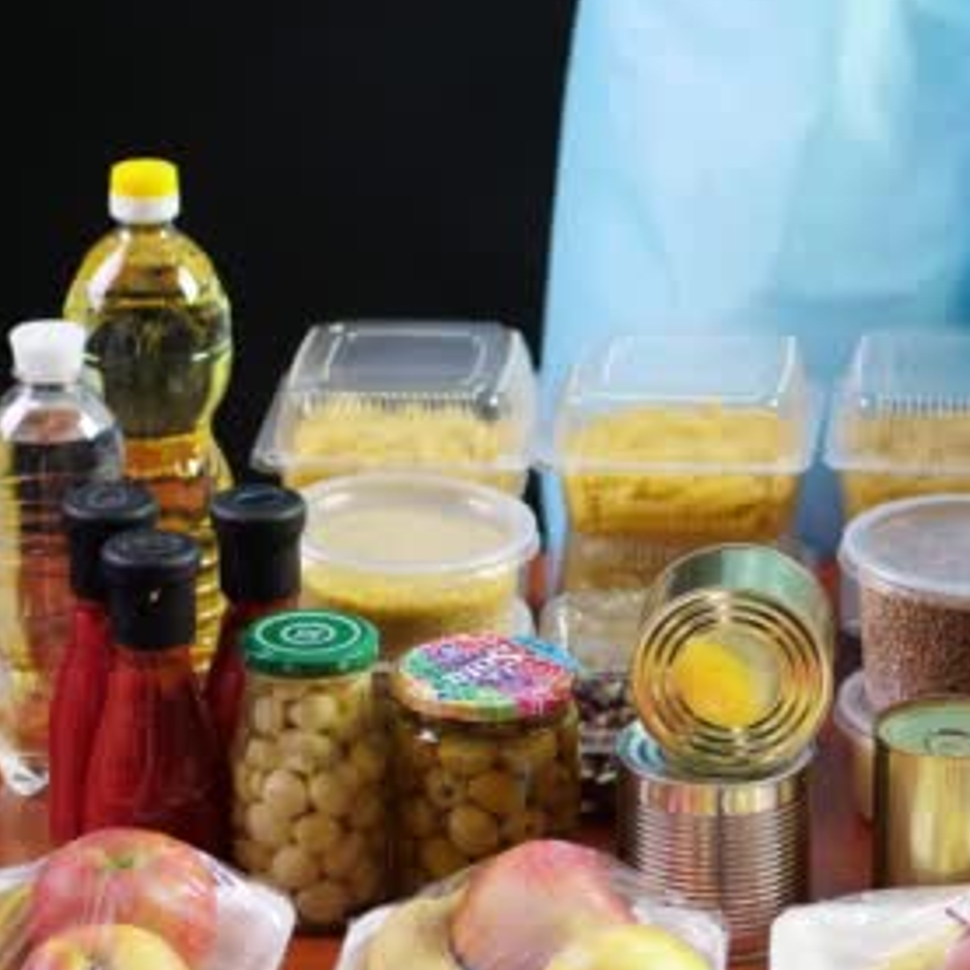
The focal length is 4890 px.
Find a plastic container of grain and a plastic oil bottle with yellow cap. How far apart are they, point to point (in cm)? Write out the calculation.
Plastic container of grain: at (404, 404), depth: about 244.5 cm
Plastic oil bottle with yellow cap: at (162, 358), depth: about 232.7 cm
Gap in the image plane: about 10.5 cm
Depth gap = 244.5 - 232.7 = 11.8 cm
Distance = sqrt(gap in the image plane^2 + depth gap^2) = sqrt(10.5^2 + 11.8^2) = 15.8 cm
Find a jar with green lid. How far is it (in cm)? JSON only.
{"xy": [313, 765], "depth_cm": 213.5}
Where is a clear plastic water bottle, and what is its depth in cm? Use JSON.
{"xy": [33, 530], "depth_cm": 226.1}
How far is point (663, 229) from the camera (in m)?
2.779
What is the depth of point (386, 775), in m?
2.154
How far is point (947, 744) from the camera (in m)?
2.135
